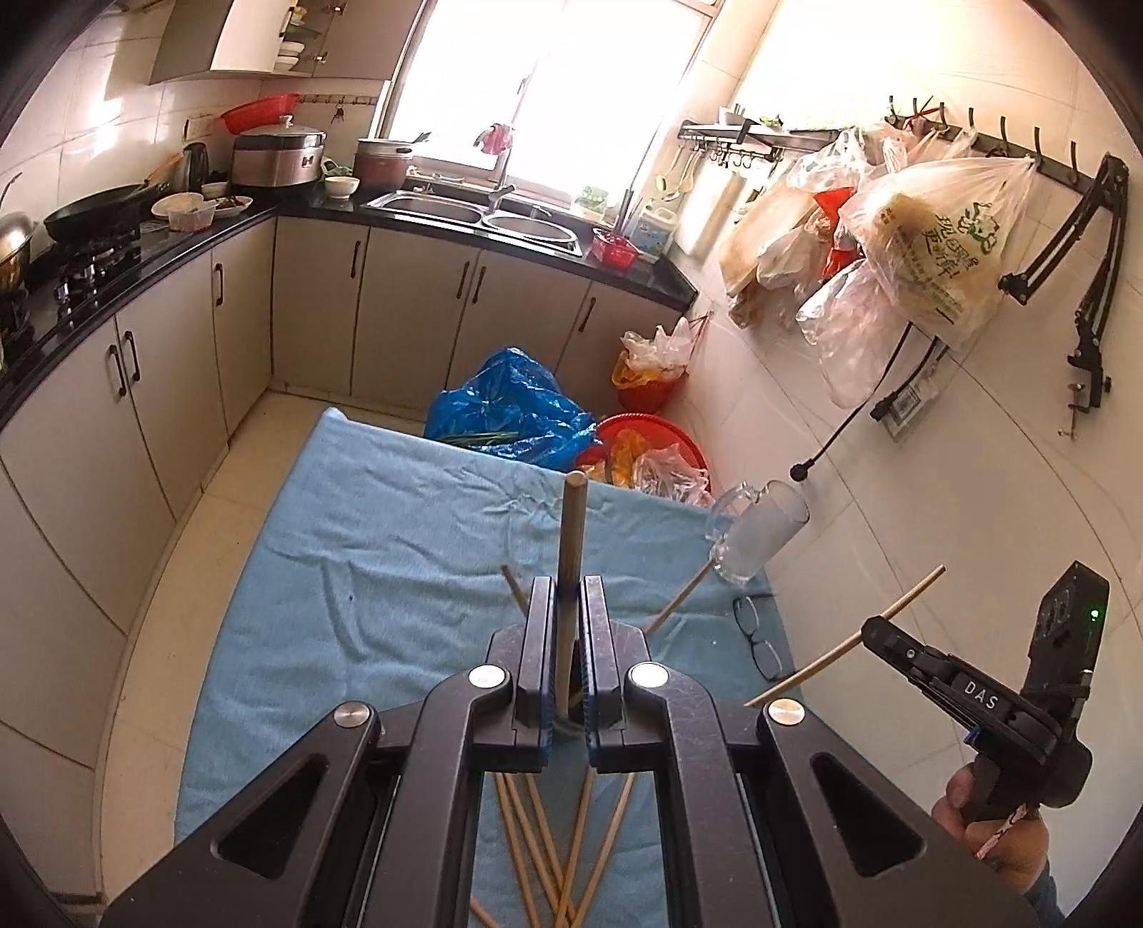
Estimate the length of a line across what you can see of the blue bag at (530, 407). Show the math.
Actual span: about 28.6 cm
Edge pixels: (456, 389), (594, 424)
Apparent span = sqrt((594 - 456)^2 + (424 - 389)^2) = 142 px
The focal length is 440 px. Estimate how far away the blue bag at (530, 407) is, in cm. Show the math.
Depth = focal length * actual span / apparent span = 440 * 28.6 / 142 = 88.6 cm
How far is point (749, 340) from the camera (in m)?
1.008
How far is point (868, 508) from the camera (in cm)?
60.3
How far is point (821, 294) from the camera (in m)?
0.600
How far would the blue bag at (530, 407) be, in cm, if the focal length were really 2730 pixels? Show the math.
Depth = focal length * actual span / apparent span = 2730 * 28.6 / 142 = 549.8 cm
